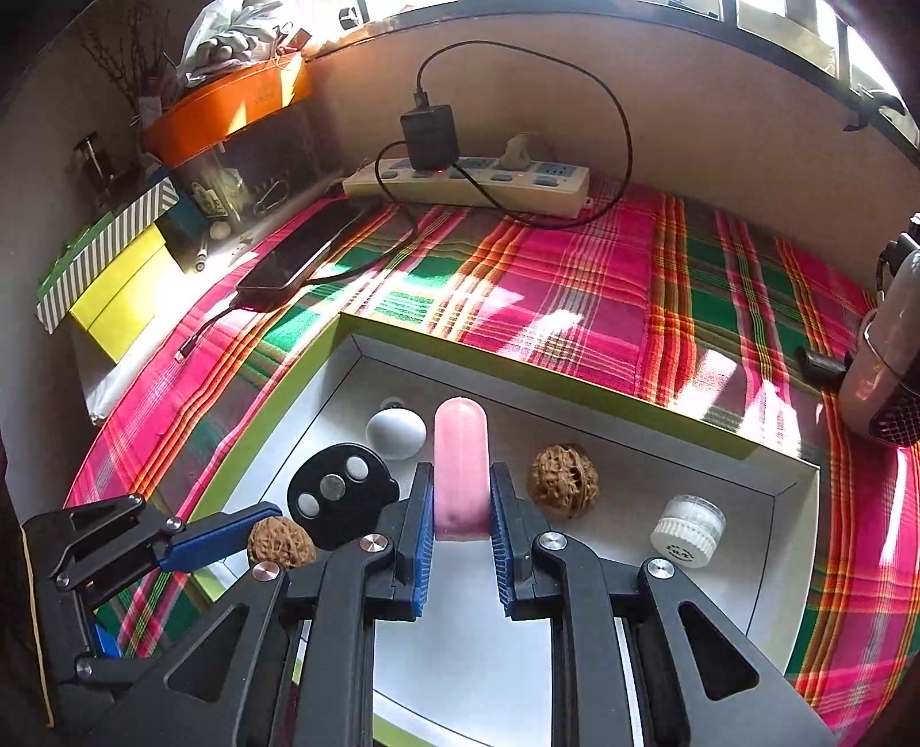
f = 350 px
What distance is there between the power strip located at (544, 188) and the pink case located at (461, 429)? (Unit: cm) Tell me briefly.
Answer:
Close to 23.6 cm.
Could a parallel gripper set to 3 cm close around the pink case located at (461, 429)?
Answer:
Yes.
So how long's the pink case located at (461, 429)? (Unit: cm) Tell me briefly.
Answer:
Roughly 4.8 cm.
